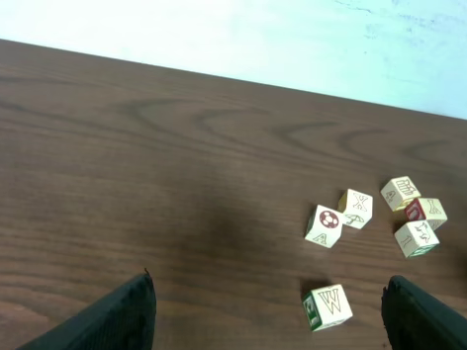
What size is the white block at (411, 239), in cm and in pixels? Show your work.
True size ~ 4.0 cm
Edge pixels: (399, 246), (432, 229)
Apparent size = sqrt((432 - 399)**2 + (246 - 229)**2) = 37 px
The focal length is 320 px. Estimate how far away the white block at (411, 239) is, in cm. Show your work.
Depth = focal length * true size / apparent size = 320 * 4.0 / 37 = 34.6 cm
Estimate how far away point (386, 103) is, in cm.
53.4
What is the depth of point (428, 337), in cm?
7.2
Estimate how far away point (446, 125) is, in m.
0.55
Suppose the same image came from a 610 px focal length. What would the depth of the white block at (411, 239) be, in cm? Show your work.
Depth = focal length * true size / apparent size = 610 * 4.0 / 37 = 65.9 cm
